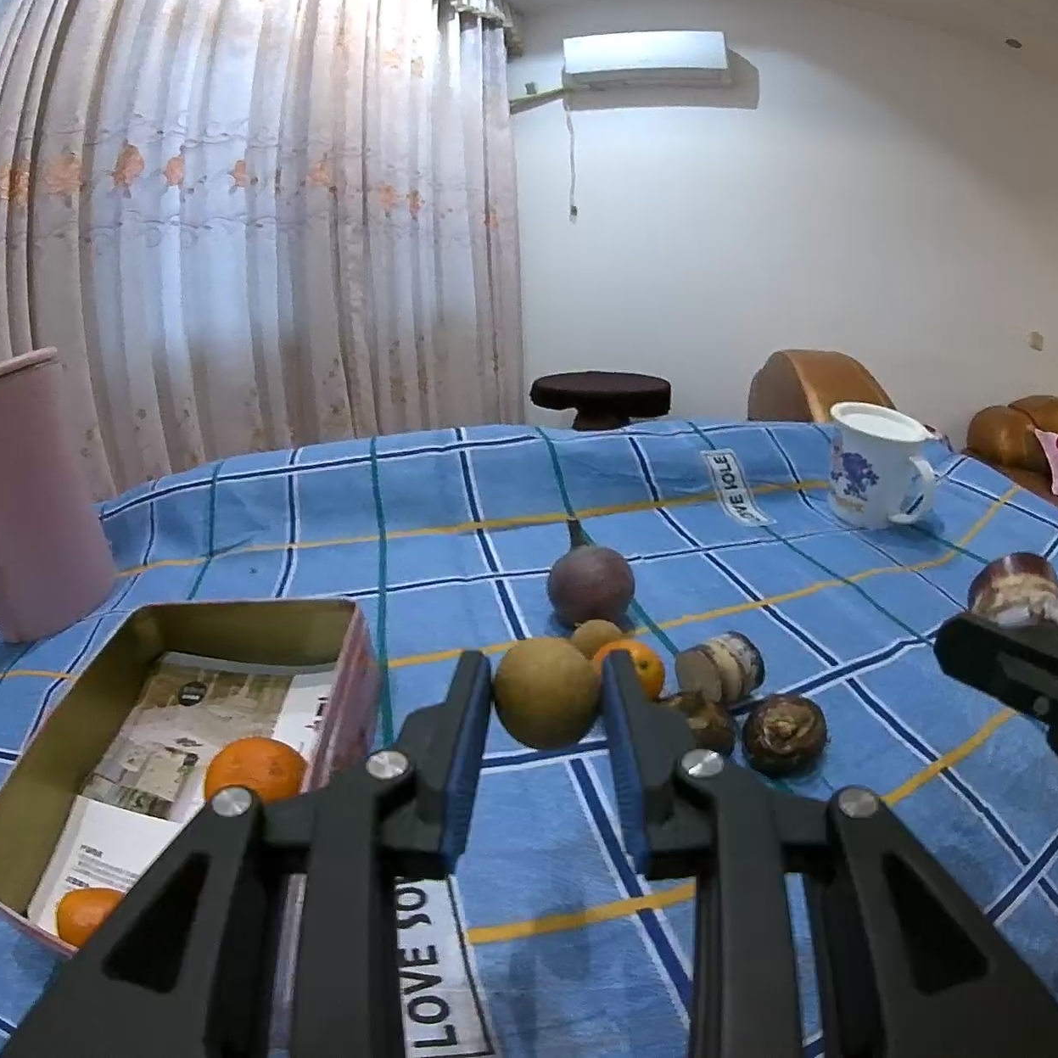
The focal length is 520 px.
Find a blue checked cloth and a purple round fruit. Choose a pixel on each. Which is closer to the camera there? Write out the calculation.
Blue checked cloth: pixel (854, 758), depth ≈ 18.8 cm
Purple round fruit: pixel (590, 585), depth ≈ 27.6 cm
Compare the depths: 18.8 < 27.6
Closer: blue checked cloth
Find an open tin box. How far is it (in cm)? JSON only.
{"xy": [344, 685], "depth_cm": 19.3}
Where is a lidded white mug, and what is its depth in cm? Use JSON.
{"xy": [879, 465], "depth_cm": 37.6}
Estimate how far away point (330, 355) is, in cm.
128.5
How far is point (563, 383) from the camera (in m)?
2.130
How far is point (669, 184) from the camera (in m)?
2.043
